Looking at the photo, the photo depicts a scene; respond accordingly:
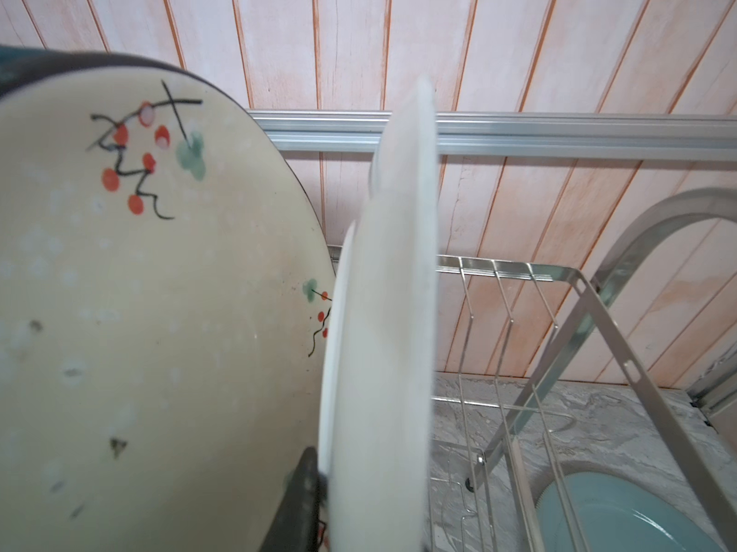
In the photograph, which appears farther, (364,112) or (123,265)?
(364,112)

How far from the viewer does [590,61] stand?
12.32 inches

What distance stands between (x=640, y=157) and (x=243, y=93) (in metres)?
0.410

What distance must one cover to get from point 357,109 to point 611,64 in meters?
0.238

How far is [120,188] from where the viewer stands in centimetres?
7.7

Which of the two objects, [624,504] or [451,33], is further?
[624,504]

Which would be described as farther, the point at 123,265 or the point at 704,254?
the point at 704,254

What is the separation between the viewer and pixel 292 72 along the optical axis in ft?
1.036

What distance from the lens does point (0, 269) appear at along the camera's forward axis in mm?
55

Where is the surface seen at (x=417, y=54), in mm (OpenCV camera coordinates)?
(45, -199, 309)

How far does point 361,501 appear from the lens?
0.060 meters

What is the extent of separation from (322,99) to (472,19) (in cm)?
15.2

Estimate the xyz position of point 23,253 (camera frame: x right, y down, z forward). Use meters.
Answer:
(-0.072, -0.005, 0.058)

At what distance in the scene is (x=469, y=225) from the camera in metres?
0.416

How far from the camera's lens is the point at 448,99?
0.331 m

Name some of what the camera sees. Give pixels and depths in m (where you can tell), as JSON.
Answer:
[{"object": "cream floral plate", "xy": [99, 311], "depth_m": 0.073}, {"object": "white plate", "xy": [381, 335]}]

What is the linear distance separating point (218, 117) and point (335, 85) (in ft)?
0.848

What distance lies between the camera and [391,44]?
304 millimetres
